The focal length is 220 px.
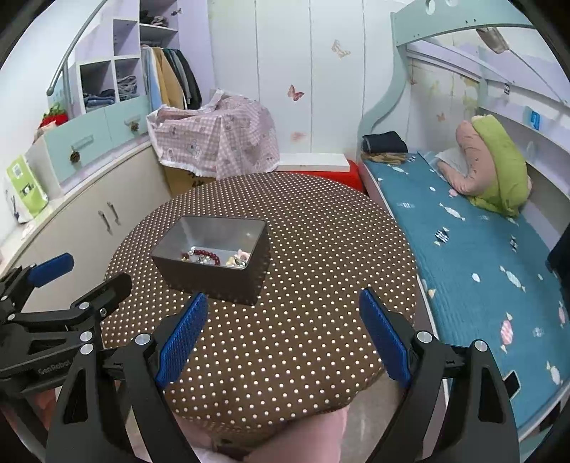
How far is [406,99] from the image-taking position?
4.232ft

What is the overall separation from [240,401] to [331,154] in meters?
1.79

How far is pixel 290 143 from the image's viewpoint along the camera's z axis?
1.70 m

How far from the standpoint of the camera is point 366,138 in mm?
1385

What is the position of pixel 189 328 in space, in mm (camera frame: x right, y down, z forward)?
(-41, 41, 87)

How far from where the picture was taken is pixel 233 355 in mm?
221

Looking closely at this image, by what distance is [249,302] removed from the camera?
0.27 m

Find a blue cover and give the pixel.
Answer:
(473,256)

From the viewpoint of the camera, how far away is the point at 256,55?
49.05 inches

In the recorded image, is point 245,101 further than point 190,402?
Yes

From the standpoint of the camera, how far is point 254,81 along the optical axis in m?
1.39

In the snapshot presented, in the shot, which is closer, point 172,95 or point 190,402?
point 190,402

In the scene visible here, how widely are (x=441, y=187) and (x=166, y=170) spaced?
1735mm

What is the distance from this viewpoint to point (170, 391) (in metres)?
0.18

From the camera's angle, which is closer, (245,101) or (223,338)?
(223,338)

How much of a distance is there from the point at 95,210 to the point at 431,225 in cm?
149.7

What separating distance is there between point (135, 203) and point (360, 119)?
5.469 ft

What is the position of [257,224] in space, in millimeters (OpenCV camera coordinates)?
(-33, -17, 308)
